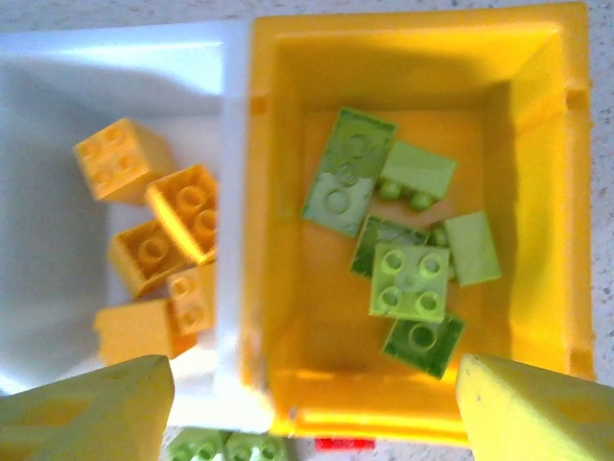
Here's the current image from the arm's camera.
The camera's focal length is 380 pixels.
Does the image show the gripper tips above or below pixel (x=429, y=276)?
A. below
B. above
A
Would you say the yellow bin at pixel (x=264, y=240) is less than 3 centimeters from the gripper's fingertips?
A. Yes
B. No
B
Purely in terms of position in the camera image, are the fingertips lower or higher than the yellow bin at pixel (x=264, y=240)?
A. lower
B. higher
A
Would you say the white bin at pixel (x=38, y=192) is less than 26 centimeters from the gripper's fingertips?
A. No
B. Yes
B
